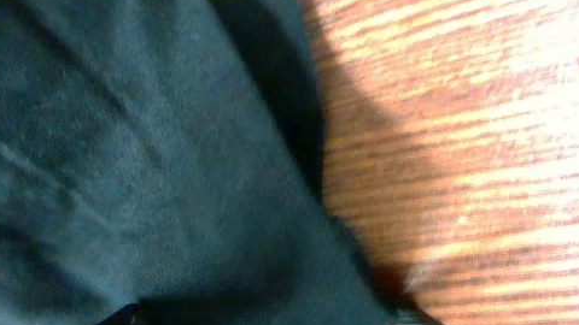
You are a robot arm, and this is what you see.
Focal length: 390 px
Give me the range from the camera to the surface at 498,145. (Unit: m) Close to 0.074 m.
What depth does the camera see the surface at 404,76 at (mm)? It's roughly 74 mm from the lens.
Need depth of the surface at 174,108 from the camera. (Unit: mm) I'd estimate 85 mm.
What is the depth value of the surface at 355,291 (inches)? It's about 3.6 in away.
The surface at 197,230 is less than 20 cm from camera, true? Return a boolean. True
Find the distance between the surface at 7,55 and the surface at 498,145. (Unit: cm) My estimate is 11.1 cm.
